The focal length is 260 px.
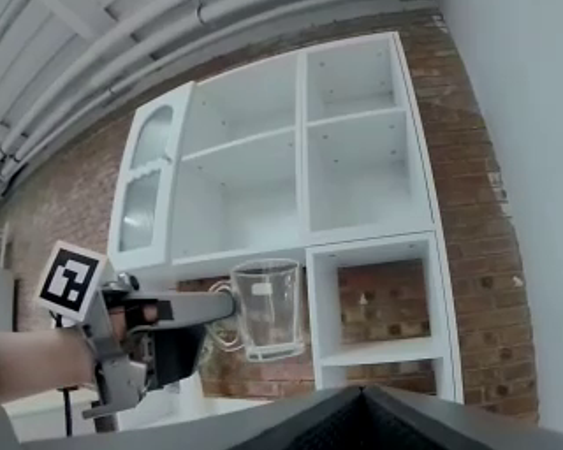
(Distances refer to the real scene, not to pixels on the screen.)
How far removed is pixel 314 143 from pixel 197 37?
4.498 ft

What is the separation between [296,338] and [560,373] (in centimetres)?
73.2

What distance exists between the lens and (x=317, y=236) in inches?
23.32

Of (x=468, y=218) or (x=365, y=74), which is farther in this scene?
(x=365, y=74)

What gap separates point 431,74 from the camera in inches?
37.17

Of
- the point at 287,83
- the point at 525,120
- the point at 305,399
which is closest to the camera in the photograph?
the point at 305,399

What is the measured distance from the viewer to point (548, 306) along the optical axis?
0.45m

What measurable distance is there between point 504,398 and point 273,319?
820mm

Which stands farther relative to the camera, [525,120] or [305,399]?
[525,120]

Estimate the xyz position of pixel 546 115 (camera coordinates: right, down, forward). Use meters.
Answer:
(0.599, -0.294, 0.414)

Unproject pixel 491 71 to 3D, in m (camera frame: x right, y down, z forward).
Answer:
(0.659, -0.555, 0.656)

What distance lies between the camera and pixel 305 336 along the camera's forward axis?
0.84 metres

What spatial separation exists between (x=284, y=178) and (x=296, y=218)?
0.16 meters

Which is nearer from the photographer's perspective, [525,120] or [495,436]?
[495,436]

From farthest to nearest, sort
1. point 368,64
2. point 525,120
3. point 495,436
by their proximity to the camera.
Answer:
point 368,64 → point 525,120 → point 495,436

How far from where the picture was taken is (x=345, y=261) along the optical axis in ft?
2.21

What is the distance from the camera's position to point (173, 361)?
27.0 cm

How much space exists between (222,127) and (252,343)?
1.02 m

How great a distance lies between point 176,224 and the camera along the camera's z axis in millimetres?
815

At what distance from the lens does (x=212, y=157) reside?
2.784 ft

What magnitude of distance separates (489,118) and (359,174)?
53.8cm

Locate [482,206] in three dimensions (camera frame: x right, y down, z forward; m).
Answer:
(0.651, -0.079, 0.710)

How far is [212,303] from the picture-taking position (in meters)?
0.27
